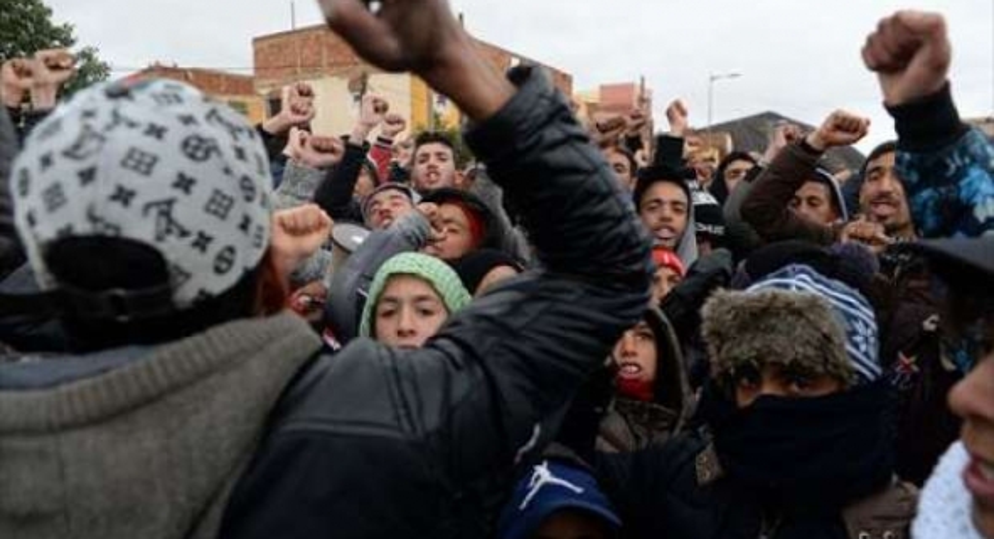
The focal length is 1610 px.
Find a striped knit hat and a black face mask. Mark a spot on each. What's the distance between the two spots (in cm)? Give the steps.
Striped knit hat: pixel (794, 325), depth ≈ 206.2 cm
Black face mask: pixel (806, 445), depth ≈ 196.3 cm
Difference in the image plane ≈ 14.3 cm
Depth difference = 206.2 − 196.3 = 9.9 cm
Distance = √(difference in the image plane² + depth difference²) = √(14.3² + 9.9²) = 17.4 cm
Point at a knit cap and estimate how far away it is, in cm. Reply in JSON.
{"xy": [150, 182], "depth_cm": 138.2}
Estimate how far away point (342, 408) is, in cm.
141.9
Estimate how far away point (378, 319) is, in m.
2.590
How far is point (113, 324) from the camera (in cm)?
142.7
